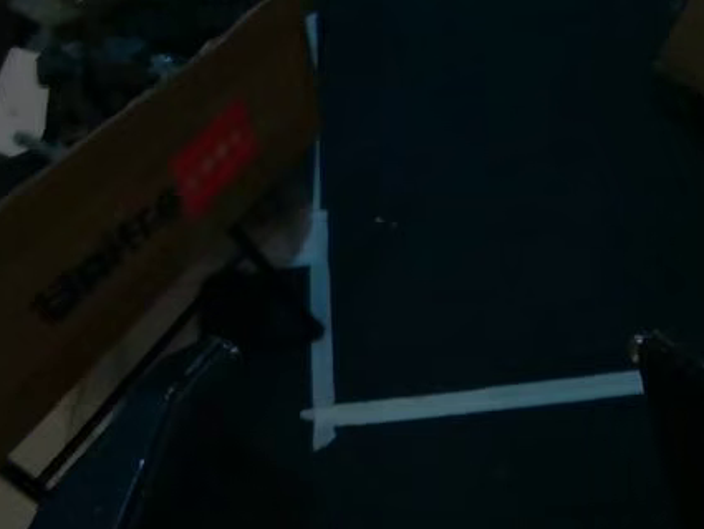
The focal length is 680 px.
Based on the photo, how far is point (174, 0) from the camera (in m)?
0.64

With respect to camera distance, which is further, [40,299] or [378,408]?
[378,408]

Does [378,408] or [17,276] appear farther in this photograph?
[378,408]

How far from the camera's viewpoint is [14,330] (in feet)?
1.58

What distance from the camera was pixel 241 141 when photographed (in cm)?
62.5

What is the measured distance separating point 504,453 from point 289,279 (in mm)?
451

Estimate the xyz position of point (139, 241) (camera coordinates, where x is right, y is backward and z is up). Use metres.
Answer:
(-0.170, -0.558, 0.018)

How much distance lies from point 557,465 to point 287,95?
1.844 ft

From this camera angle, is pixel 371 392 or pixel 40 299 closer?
pixel 40 299

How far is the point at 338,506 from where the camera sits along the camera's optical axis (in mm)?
863

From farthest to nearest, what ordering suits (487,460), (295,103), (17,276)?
1. (487,460)
2. (295,103)
3. (17,276)

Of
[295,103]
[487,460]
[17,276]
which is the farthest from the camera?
[487,460]

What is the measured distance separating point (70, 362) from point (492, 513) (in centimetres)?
53.6

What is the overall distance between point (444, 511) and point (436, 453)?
0.08 metres

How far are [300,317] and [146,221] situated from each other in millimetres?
527

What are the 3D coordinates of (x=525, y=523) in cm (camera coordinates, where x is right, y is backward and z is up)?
(21.1, -81.3, -31.4)

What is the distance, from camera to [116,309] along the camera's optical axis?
1.857ft

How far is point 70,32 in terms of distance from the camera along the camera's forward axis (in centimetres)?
66.8

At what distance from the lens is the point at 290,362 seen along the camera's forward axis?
1.02 metres

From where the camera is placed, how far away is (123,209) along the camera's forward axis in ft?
1.74

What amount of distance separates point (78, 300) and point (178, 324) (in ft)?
1.22

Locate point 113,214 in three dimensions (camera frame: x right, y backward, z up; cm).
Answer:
(-17.8, -52.2, 3.7)

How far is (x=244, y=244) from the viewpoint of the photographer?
0.97 meters
